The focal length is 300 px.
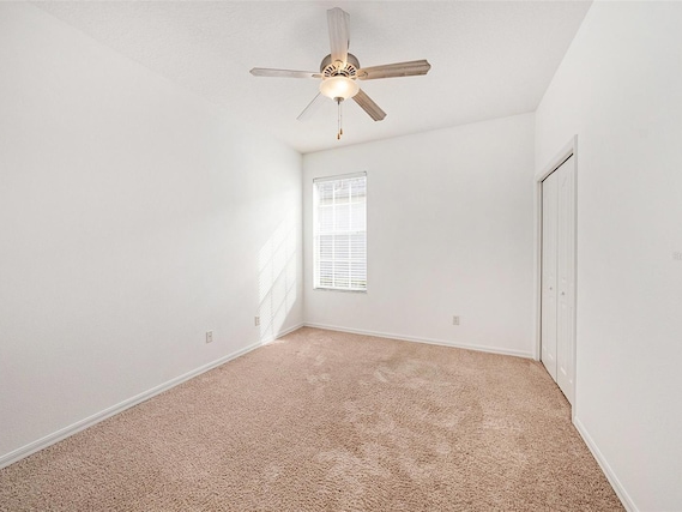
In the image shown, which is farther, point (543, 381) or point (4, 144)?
point (543, 381)

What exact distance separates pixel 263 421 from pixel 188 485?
0.64m

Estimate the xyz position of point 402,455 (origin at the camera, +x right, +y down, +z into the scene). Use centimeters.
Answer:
(37, 121, 184)

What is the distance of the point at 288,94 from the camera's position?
9.41 feet

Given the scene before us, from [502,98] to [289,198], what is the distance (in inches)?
111

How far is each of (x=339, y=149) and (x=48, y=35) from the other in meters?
3.17

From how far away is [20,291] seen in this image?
5.76 ft

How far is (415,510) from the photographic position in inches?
57.0

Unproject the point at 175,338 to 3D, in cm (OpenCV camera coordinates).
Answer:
(-153, 76, 273)

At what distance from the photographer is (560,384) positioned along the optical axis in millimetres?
2673

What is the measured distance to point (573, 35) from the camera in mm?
2165

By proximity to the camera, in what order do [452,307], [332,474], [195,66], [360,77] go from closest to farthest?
[332,474]
[360,77]
[195,66]
[452,307]

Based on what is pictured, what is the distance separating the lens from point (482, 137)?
363cm

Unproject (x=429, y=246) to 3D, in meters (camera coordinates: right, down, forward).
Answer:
(1.14, -0.13, 3.93)

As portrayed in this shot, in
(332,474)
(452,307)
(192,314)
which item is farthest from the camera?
(452,307)

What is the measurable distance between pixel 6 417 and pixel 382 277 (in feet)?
11.9

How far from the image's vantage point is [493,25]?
81.5 inches

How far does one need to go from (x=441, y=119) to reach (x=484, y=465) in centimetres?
334

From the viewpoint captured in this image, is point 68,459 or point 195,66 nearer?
point 68,459

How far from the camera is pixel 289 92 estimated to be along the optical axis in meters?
2.85

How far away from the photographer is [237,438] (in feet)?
6.51

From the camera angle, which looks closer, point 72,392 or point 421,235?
point 72,392

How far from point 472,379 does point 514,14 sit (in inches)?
113
